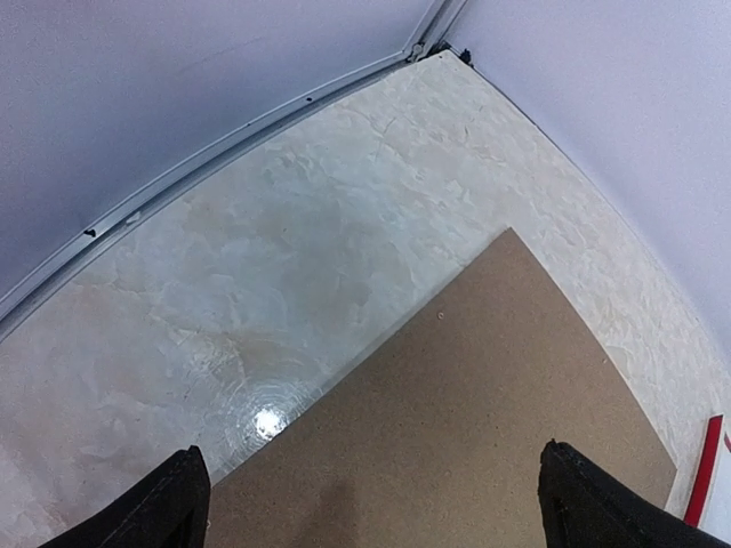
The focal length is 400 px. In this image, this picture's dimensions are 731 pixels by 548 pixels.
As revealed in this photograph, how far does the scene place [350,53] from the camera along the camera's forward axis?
0.347 metres

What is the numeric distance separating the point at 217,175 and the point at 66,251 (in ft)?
0.383

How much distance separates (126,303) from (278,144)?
0.474ft

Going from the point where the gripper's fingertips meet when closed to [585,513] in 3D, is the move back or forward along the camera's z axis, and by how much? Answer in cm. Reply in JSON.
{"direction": "back", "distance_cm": 2.6}

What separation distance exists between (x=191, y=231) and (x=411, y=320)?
13.8 centimetres

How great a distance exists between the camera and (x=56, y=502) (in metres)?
0.126

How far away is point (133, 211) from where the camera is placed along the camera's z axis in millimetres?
242

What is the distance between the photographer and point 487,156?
0.346 m

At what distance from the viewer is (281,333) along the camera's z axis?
0.682 feet

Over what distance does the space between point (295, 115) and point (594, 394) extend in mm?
339

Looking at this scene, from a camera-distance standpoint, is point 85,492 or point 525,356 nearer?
point 85,492

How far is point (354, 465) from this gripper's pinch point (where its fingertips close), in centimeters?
10.5

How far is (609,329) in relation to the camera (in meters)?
0.319

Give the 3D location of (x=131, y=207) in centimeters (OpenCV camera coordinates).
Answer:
(-16.1, -4.7, 24.3)

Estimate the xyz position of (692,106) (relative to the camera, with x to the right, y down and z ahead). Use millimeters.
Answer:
(353, -182, 309)

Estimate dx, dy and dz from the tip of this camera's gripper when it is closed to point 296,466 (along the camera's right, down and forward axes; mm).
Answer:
(-35, 42, 84)

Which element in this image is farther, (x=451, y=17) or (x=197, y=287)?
(x=451, y=17)

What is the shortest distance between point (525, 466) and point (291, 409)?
6.03 inches

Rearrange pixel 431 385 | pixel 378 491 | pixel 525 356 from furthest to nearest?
pixel 525 356
pixel 431 385
pixel 378 491

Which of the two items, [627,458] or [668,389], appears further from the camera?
[668,389]

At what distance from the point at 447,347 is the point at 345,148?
6.12 inches

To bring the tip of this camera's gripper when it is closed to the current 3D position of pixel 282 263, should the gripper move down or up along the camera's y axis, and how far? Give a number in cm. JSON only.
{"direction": "up", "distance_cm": 5.7}

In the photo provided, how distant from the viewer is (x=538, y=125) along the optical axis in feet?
1.457

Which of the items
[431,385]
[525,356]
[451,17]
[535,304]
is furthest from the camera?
[451,17]

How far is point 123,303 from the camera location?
181 mm

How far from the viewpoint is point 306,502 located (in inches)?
6.75

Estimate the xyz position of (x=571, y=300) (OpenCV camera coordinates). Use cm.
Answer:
(17.3, 2.2, 31.0)
